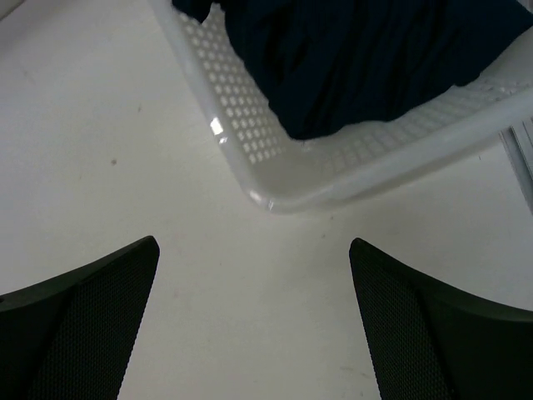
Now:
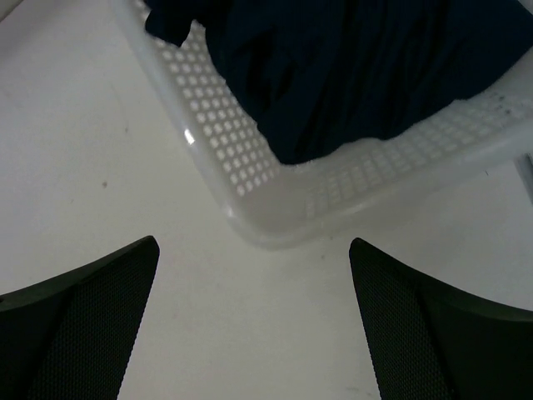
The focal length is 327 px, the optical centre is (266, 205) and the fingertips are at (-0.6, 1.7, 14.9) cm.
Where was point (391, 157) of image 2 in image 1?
[394, 133]
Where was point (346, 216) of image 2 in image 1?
[351, 183]
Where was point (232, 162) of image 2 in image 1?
[245, 132]
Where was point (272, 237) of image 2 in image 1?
[281, 201]
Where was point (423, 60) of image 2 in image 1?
[424, 46]
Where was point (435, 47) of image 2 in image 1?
[434, 36]
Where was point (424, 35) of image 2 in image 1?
[425, 24]
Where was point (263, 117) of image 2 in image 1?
[277, 90]
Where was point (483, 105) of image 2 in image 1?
[478, 88]
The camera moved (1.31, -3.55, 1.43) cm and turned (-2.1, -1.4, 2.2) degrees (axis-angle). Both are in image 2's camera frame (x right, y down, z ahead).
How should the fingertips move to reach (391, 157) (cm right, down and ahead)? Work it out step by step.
In image 1: (394, 133)
Lens distortion: small
Corrected for the turn = (394, 133) rotated by (2.1, 1.4, -2.2) degrees = (401, 114)
Parallax in y = 114 - 157 = -43 px
Pixels from centre = 114 - 205 = -91 px
Depth = (focal length * move down - pixels from centre * move ahead) / parallax = (327 * (-3.55) - (-91) * 1.43) / (-43) = (-1160.85 - (-130.13)) / (-43) = -1030.72 / (-43) = 24.0 cm
Right of the camera = (x - centre x) * depth / focal length = (391 - 266) * 24.0 / 327 = 9.2 cm
Down from the camera = (y - centre y) * depth / focal length = (157 - 205) * 24.0 / 327 = -3.5 cm
Offset = (right, down, depth) - fingertips = (9.2, -3.5, 24.0) - (-0.6, 1.7, 14.9) = (9.8, -5.2, 9.1) cm
If I closed now, would that point be between the fingertips? no
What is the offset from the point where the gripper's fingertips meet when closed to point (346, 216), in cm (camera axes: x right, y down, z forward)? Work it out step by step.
In image 1: (351, 183)
Lens distortion: small
Corrected for the turn = (351, 183) rotated by (2.1, 1.4, -2.2) degrees = (359, 167)
Parallax in y = 167 - 216 = -49 px
Pixels from centre = 167 - 205 = -38 px
Depth = (focal length * move down - pixels from centre * move ahead) / parallax = (327 * (-3.55) - (-38) * 1.43) / (-49) = (-1160.85 - (-54.34)) / (-49) = -1106.51 / (-49) = 22.6 cm
Right of the camera = (x - centre x) * depth / focal length = (346 - 266) * 22.6 / 327 = 5.5 cm
Down from the camera = (y - centre y) * depth / focal length = (216 - 205) * 22.6 / 327 = 0.8 cm
Offset = (right, down, depth) - fingertips = (5.5, 0.8, 22.6) - (-0.6, 1.7, 14.9) = (6.1, -0.9, 7.7) cm
If I closed now, would that point be between the fingertips? no
